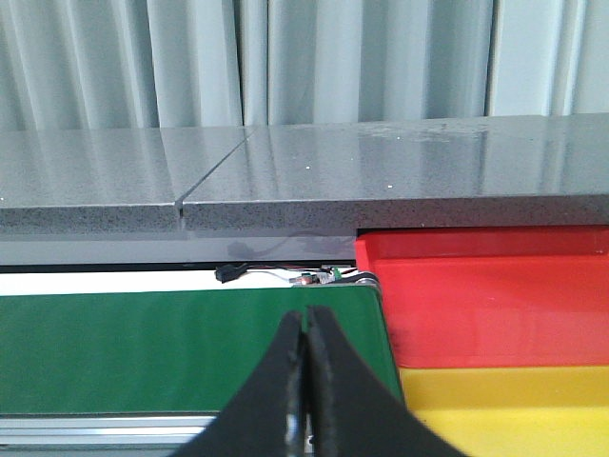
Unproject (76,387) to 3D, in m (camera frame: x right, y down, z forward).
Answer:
(-0.148, 0.112, 0.310)

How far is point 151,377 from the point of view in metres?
0.316

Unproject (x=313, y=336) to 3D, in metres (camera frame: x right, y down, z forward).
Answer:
(0.002, 0.024, 0.097)

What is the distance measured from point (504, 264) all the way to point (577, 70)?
0.745 meters

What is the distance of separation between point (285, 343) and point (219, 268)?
528 mm

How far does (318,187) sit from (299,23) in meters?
0.640

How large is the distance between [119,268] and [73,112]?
0.790 m

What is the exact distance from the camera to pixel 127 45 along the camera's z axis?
1128 mm

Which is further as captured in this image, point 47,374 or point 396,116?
point 396,116

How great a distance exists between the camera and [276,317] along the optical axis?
0.377m

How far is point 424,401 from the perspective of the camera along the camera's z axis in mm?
367

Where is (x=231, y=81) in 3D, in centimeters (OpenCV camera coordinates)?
(-16.9, -32.9, 113.7)

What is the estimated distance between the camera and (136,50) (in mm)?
1137

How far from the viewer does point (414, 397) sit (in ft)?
1.202

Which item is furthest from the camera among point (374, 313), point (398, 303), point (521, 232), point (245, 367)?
point (521, 232)

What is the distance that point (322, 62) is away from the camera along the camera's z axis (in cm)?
114.6

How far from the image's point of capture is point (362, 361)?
0.289ft

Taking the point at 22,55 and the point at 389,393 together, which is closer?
the point at 389,393

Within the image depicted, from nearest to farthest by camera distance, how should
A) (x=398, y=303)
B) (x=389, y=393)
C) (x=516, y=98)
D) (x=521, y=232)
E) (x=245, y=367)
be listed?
(x=389, y=393)
(x=245, y=367)
(x=398, y=303)
(x=521, y=232)
(x=516, y=98)

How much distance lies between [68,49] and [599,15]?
1254 mm

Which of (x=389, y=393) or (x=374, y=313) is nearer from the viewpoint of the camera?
(x=389, y=393)

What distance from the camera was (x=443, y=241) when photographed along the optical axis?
0.583 m

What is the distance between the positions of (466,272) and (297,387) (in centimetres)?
52.1
